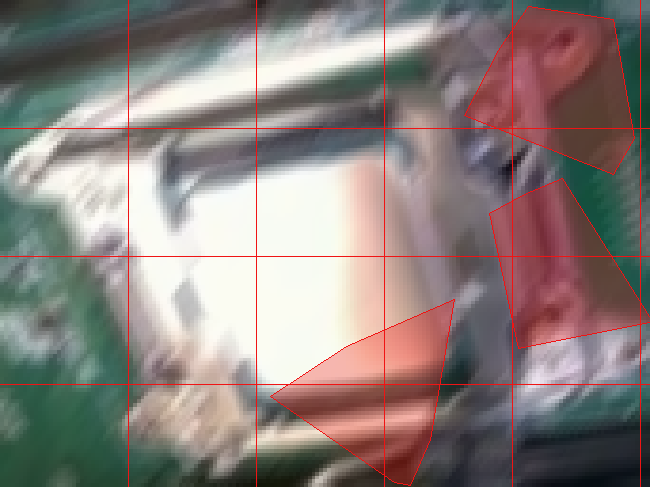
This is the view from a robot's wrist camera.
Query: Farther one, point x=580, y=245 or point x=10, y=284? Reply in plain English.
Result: I'd go with point x=10, y=284.
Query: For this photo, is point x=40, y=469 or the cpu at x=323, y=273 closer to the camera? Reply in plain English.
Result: Should be the cpu at x=323, y=273.
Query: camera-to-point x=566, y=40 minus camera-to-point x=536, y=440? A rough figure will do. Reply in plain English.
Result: Approximately -0.04 metres.
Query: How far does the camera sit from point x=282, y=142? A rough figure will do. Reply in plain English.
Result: Estimated at 0.15 metres.
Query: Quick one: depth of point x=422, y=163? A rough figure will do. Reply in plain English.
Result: Point x=422, y=163 sits about 0.14 metres away.
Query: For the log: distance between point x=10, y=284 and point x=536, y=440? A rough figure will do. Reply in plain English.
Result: I get 0.10 metres.
